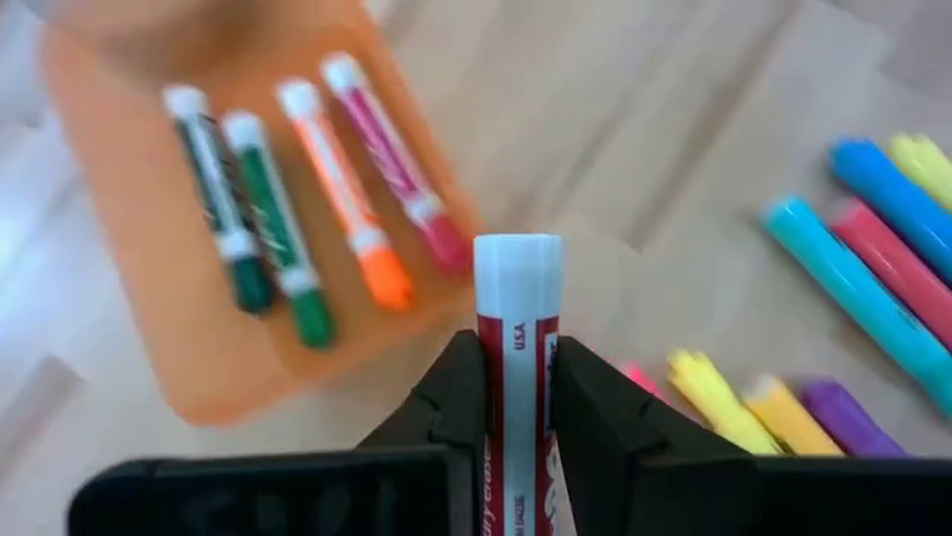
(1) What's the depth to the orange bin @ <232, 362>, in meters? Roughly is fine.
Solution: Close to 0.24 m.
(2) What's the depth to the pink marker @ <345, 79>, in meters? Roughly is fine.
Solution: Close to 0.23 m.
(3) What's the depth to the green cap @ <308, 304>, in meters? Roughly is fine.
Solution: Close to 0.22 m.
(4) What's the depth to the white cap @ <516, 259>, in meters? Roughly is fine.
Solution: Close to 0.10 m.
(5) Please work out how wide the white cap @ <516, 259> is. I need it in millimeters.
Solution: Around 18 mm, I'd say.
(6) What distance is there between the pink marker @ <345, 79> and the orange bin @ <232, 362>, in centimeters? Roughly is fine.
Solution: approx 15 cm
